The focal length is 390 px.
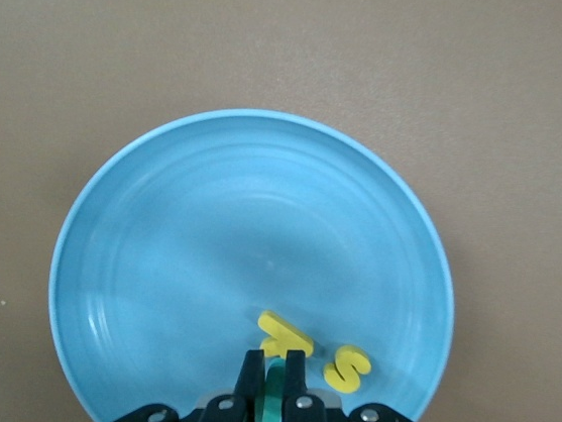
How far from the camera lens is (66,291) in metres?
0.198

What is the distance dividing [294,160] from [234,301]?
0.082m

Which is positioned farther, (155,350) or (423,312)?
(155,350)

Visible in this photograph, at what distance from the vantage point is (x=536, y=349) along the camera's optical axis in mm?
205

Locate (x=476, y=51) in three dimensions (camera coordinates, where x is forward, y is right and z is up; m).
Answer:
(0.192, 0.097, 0.079)

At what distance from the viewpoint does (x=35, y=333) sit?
8.96 inches

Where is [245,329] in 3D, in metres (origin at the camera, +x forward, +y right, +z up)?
(0.211, -0.019, -0.064)

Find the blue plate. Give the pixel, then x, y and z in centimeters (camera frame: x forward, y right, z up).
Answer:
[206,241], at (20.8, -3.9, -1.6)

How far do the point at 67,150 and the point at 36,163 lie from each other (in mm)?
19

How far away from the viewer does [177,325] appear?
0.213 metres

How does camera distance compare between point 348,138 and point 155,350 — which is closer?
point 348,138

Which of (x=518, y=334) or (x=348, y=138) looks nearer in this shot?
(x=348, y=138)

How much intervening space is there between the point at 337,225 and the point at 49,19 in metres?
0.181

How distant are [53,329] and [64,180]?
0.078 metres

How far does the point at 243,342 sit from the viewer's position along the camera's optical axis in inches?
8.32

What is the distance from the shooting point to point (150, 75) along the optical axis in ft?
0.677

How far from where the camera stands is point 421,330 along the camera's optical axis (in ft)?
0.627

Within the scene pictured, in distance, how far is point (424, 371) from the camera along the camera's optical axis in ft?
0.617
